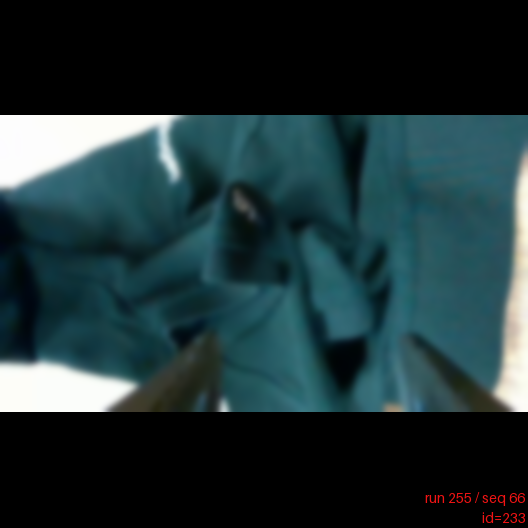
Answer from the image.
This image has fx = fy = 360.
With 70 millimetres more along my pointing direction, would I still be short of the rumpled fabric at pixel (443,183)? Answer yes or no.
Yes

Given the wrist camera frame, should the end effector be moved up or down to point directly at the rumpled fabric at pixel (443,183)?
Up from the camera's view.

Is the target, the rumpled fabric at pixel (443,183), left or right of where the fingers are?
Should be right.

